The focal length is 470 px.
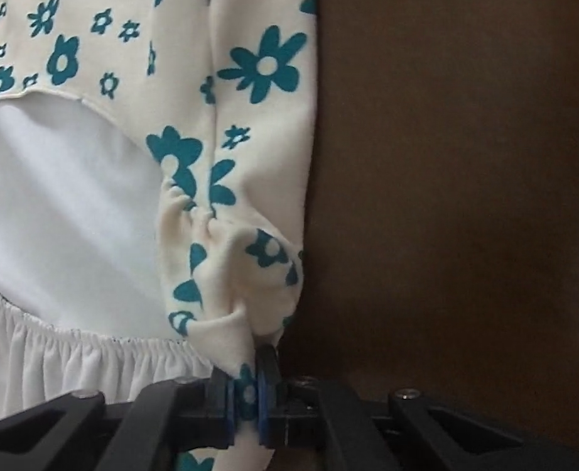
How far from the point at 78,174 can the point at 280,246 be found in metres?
0.107

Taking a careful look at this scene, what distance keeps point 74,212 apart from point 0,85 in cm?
10.9

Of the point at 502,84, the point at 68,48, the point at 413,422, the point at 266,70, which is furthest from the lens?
the point at 68,48

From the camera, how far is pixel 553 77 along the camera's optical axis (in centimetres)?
11.9

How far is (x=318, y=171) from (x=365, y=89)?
31 mm

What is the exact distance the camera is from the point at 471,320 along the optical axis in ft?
0.420

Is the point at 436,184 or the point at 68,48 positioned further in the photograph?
the point at 68,48

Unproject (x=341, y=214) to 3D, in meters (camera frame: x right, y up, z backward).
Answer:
(0.016, 0.006, -0.146)

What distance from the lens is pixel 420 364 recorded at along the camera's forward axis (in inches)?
5.28

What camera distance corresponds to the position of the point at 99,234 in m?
0.183

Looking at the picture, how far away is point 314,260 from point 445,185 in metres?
0.047

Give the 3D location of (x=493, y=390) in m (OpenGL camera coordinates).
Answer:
(0.061, -0.045, -0.124)

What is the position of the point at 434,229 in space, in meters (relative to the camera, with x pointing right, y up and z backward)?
(0.043, 0.002, -0.134)

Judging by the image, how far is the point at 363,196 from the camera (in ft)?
0.471

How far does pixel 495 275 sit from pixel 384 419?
0.197 ft

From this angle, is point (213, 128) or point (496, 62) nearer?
point (496, 62)

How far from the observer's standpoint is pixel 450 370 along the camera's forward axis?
130 mm

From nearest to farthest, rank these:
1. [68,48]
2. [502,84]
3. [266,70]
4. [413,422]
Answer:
[413,422], [502,84], [266,70], [68,48]

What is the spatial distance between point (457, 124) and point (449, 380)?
7.6cm

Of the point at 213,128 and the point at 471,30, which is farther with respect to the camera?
the point at 213,128

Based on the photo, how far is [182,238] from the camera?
5.86 inches

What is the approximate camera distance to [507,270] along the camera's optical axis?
0.408 ft

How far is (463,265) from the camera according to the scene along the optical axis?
0.427 ft
